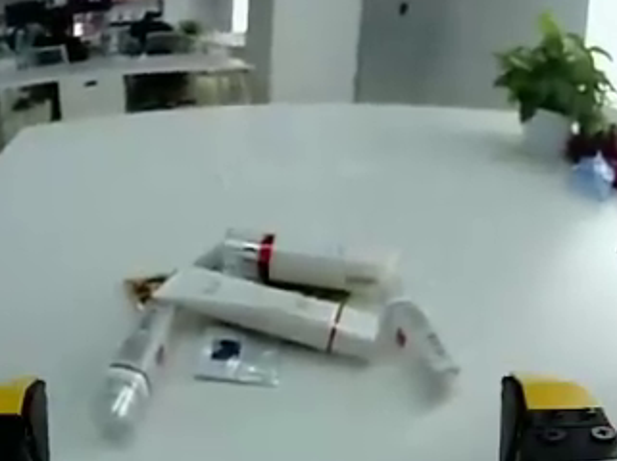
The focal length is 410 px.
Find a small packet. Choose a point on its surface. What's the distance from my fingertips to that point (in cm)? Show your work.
Where the fingertips would meet: pixel (255, 367), depth ≈ 12.4 cm
Small packet: pixel (233, 356), depth ≈ 30.6 cm
Forward = object depth - fingertip depth = 30.6 - 12.4 = 18.2 cm
Right of the fingertips ≈ -2.1 cm
Down from the fingertips ≈ 6.4 cm
Total distance = sqrt(forward^2 + right^2 + down^2) = sqrt(18.2^2 + (-2.1)^2 + 6.4^2) = 19.4 cm
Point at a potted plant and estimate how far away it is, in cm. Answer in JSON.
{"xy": [554, 81], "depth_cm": 76.7}
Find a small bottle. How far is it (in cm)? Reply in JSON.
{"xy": [122, 400], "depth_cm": 23.4}
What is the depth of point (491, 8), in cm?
222.4
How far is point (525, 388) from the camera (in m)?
0.09
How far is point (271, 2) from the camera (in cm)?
256.8
